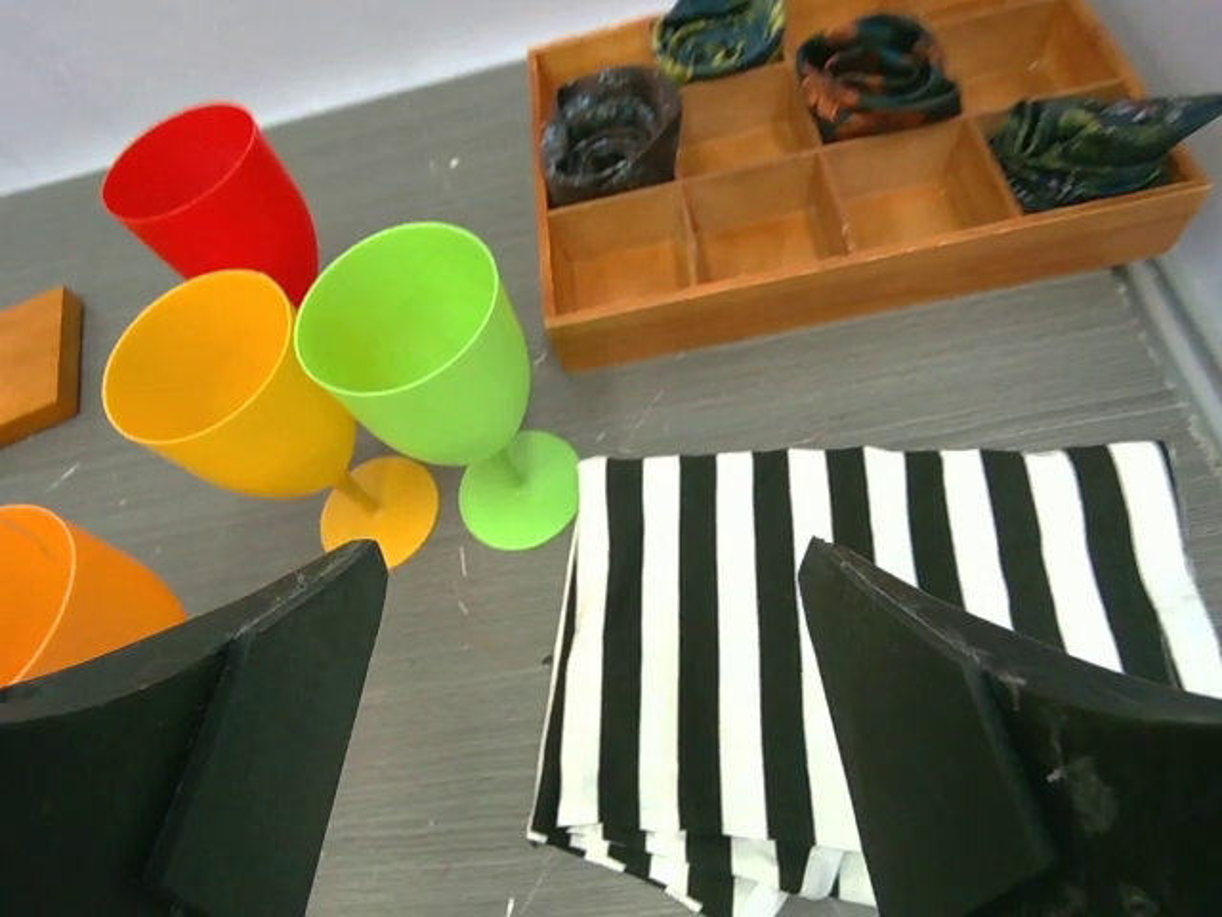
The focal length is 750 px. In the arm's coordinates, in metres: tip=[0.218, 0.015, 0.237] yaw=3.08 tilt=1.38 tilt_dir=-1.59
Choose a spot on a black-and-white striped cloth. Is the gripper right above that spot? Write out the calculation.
Black-and-white striped cloth: at (694, 772)
Going straight down, the gripper lands at: (704, 734)
Gap right in the picture ≈ -0.006 m
Gap up in the picture ≈ -0.016 m
Picture right, in the arm's axes = (cos(yaw), sin(yaw)) = (cos(3.08), sin(3.08)) = (-0.998, 0.062)
Picture up, in the arm's axes = (-sin(yaw), cos(yaw)) = (-0.062, -0.998)
Move = gap right × picture right + gap up × picture up = -0.006 × (-0.998, 0.062) + (-0.016) × (-0.062, -0.998) = (0.007, 0.016) m
Target = tip + move = (0.218, 0.015) + (0.007, 0.016) = (0.225, 0.031) m
Length of the move = √(0.007² + 0.016²) = 0.017 m
Lined up (within 0.02 m)? 0.017 < 0.02, so yes
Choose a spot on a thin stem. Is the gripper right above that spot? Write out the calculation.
Thin stem: at (371, 505)
Going straight down, the gripper lands at: (704, 734)
Gap right in the picture ≈ -0.183 m
Gap up in the picture ≈ 0.132 m
Picture right, in the arm's axes = (cos(yaw), sin(yaw)) = (cos(3.08), sin(3.08)) = (-0.998, 0.062)
Picture up, in the arm's axes = (-sin(yaw), cos(yaw)) = (-0.062, -0.998)
Move = gap right × picture right + gap up × picture up = -0.183 × (-0.998, 0.062) + 0.132 × (-0.062, -0.998) = (0.174, -0.143) m
Target = tip + move = (0.218, 0.015) + (0.174, -0.143) = (0.392, -0.128) m
Length of the move = √(0.174² + (-0.143)²) = 0.225 m
Lined up (within 0.02 m)? 0.225 ≥ 0.02, so no
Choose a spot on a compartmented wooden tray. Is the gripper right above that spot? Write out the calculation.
Compartmented wooden tray: at (783, 230)
Going straight down, the gripper lands at: (704, 734)
Gap right in the picture ≈ 0.069 m
Gap up in the picture ≈ 0.299 m
Picture right, in the arm's axes = (cos(yaw), sin(yaw)) = (cos(3.08), sin(3.08)) = (-0.998, 0.062)
Picture up, in the arm's axes = (-sin(yaw), cos(yaw)) = (-0.062, -0.998)
Move = gap right × picture right + gap up × picture up = 0.069 × (-0.998, 0.062) + 0.299 × (-0.062, -0.998) = (-0.087, -0.294) m
Target = tip + move = (0.218, 0.015) + (-0.087, -0.294) = (0.131, -0.279) m
Length of the move = √((-0.087)² + (-0.294)²) = 0.307 m
Lined up (within 0.02 m)? 0.307 ≥ 0.02, so no
